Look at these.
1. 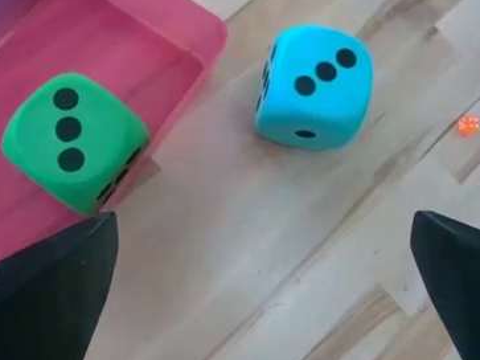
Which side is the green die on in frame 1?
left
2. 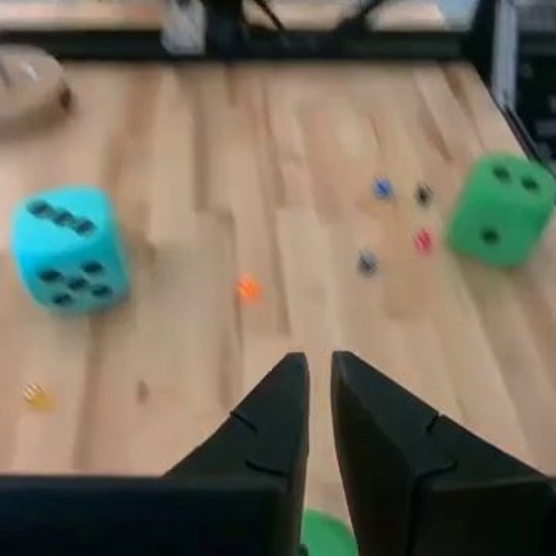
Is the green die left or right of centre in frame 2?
right
